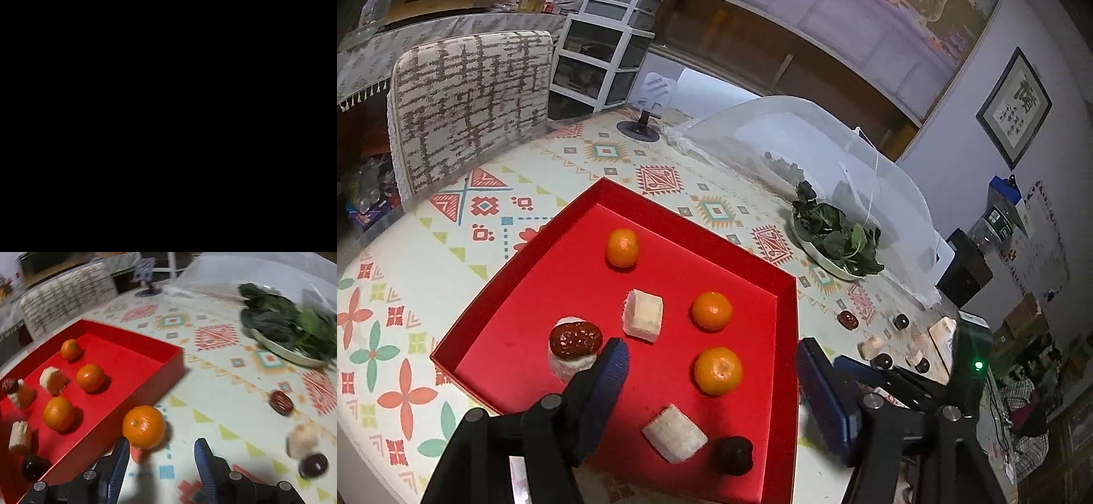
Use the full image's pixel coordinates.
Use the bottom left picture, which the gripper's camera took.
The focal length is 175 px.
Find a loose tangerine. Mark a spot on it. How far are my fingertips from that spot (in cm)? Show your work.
Where the fingertips would meet: pixel (162, 444), depth ≈ 12.9 cm
Loose tangerine: pixel (143, 426), depth ≈ 13.0 cm
Forward = object depth − fingertip depth = 13.0 − 12.9 = 0.1 cm
Right of the fingertips ≈ -1.4 cm
Down from the fingertips ≈ -1.4 cm
Distance = √(forward² + right² + down²) = √(0.1² + (-1.4)² + (-1.4)²) = 2.0 cm
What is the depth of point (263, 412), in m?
0.158
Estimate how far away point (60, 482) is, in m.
0.115
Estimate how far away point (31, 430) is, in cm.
16.1
